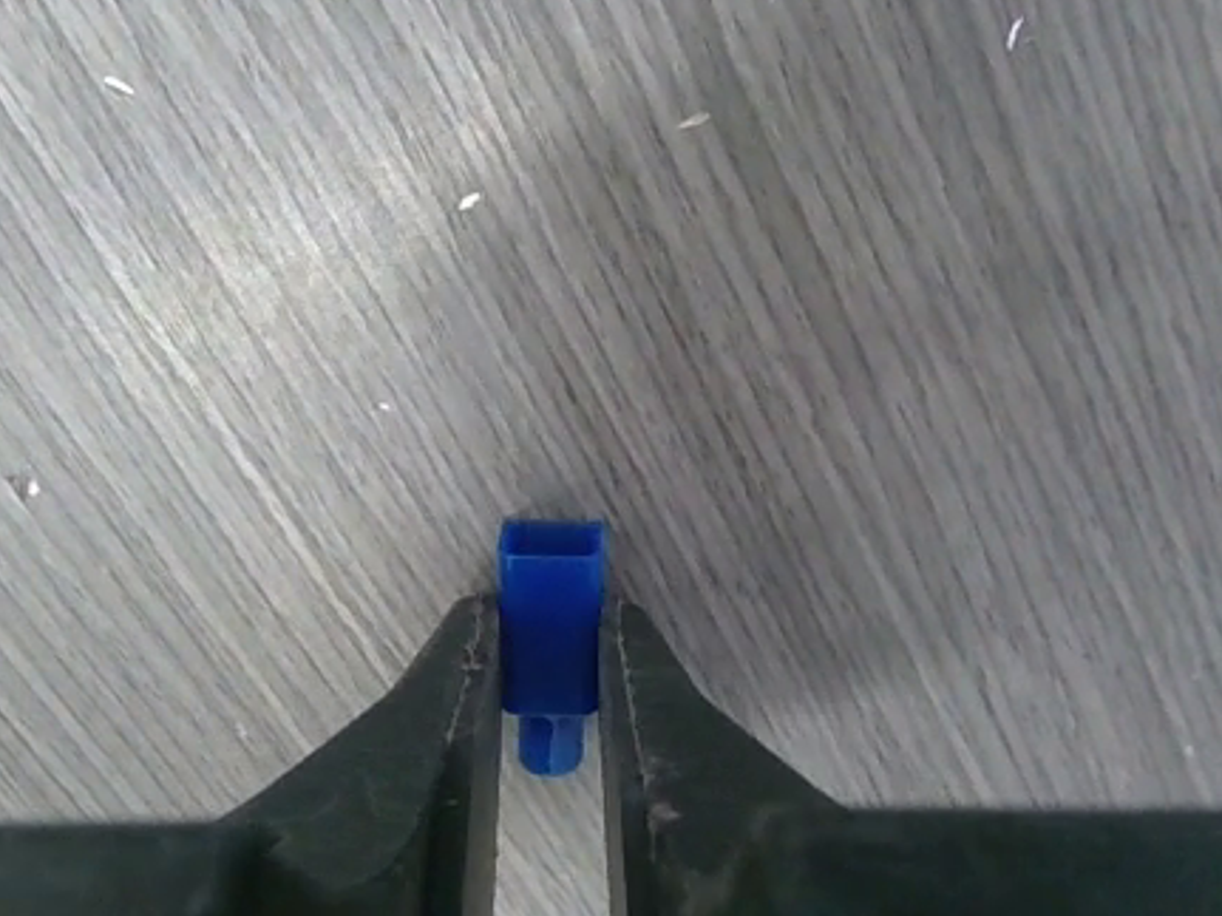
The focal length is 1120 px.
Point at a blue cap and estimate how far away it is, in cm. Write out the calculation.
Position in the image: (554, 560)
Endpoints: (540, 773), (552, 523)
Size in the image = √((552 - 540)² + (773 - 523)²) = 250 px
True size ≈ 3.3 cm
Depth = focal length · true size / size in the image = 1120 · 3.3 / 250 = 14.8 cm
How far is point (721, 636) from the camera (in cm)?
15.0
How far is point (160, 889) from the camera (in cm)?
3.5
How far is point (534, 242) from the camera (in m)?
0.131
